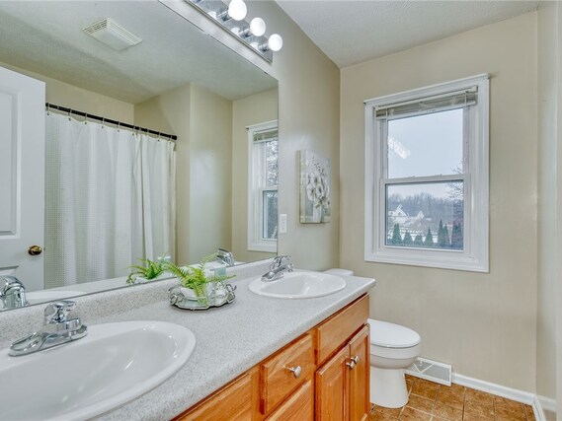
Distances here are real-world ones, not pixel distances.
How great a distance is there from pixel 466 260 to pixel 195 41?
2149mm

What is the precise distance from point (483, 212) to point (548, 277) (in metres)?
0.58

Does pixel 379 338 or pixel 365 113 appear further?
pixel 365 113

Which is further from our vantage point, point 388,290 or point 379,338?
point 388,290

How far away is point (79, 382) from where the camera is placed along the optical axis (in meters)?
0.65

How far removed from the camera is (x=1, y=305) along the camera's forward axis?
0.73 metres

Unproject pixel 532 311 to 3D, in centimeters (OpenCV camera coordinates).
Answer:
(159, 64, 182)

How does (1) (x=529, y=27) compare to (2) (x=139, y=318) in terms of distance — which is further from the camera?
(1) (x=529, y=27)

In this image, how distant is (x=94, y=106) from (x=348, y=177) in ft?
6.50

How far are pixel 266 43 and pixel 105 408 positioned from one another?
1729 millimetres

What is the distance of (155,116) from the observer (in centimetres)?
111

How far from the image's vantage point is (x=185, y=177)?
1228mm

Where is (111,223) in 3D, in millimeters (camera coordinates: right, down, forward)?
(-575, 44, 997)

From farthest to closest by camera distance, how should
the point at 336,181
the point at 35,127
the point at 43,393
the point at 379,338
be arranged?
1. the point at 336,181
2. the point at 379,338
3. the point at 35,127
4. the point at 43,393

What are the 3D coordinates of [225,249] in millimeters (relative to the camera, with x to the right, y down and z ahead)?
(-269, 193, 1429)

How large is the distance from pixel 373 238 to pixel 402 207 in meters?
0.34

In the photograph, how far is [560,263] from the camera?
4.43ft

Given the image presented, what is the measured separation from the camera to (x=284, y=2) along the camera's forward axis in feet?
5.87

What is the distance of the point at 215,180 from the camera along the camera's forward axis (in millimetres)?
1396

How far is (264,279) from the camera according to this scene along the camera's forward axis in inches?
54.4

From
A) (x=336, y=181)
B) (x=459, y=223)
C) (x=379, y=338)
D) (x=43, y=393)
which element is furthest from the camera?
(x=336, y=181)

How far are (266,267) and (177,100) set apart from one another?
0.96m

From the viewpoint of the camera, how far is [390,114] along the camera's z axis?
237 centimetres
